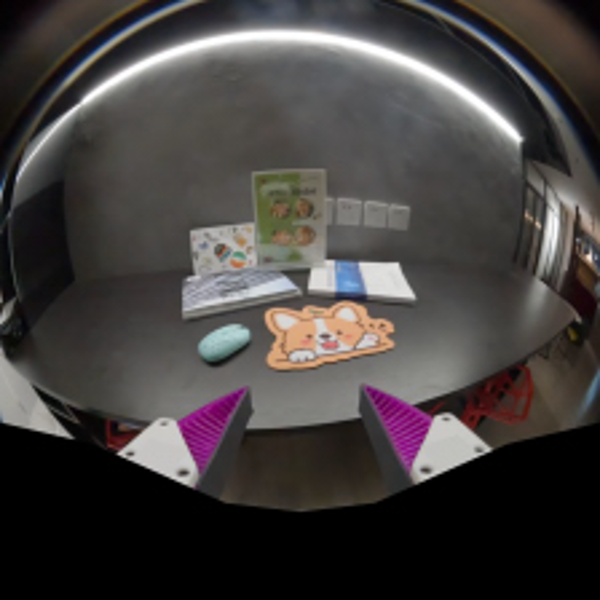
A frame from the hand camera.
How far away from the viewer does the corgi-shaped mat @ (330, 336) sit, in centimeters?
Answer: ~46.3cm.
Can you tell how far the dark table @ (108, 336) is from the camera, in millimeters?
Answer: ~413mm.
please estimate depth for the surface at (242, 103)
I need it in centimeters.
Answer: ~52.2cm.
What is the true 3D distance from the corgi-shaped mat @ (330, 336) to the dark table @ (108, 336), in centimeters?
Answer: ~52.6cm.
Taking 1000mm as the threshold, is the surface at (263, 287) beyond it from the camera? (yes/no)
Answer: No.
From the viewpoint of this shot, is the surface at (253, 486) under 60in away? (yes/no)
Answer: Yes.
